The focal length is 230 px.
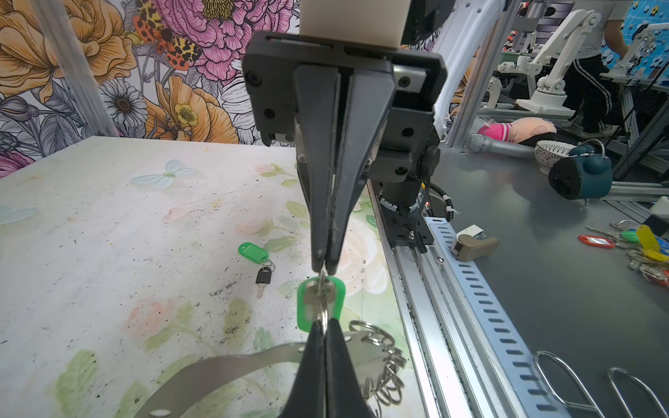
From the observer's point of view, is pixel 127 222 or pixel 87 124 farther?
pixel 87 124

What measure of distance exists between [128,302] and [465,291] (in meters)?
0.412

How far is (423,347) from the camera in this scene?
0.838 feet

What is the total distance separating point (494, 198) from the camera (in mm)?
486

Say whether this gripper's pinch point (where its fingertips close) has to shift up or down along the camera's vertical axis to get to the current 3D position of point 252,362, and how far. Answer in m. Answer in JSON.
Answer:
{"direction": "down", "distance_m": 0.096}

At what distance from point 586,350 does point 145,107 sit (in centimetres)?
98.7

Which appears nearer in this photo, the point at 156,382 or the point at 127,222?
the point at 156,382

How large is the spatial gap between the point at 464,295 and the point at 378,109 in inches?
11.58

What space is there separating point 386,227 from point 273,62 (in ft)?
1.051

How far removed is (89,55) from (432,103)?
87.1cm

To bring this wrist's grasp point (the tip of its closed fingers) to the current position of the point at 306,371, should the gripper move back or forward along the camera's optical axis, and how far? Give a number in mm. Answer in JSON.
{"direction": "back", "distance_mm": 27}

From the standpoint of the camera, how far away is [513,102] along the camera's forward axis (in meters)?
1.086

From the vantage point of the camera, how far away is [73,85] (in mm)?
609

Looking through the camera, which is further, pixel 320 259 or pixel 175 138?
pixel 175 138

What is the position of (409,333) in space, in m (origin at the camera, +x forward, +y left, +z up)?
(0.262, -0.092, -0.138)

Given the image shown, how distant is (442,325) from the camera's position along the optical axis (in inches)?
10.80

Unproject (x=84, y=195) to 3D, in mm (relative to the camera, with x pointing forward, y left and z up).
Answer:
(424, 440, 10)

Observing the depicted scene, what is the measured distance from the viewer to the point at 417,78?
0.396 feet

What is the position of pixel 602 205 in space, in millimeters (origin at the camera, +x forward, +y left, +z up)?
(488, -572, -7)

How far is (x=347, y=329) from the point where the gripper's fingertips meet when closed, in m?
0.185

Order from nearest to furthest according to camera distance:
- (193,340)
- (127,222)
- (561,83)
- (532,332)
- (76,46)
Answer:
1. (193,340)
2. (532,332)
3. (127,222)
4. (76,46)
5. (561,83)

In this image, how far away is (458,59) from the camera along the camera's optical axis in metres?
0.346

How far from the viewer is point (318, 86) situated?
0.336ft

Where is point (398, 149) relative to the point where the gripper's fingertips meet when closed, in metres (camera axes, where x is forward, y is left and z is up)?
(0.052, -0.044, 0.081)

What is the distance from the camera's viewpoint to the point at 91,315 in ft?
0.845

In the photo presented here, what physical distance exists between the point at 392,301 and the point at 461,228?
0.204 metres

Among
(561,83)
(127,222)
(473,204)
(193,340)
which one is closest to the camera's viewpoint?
(193,340)
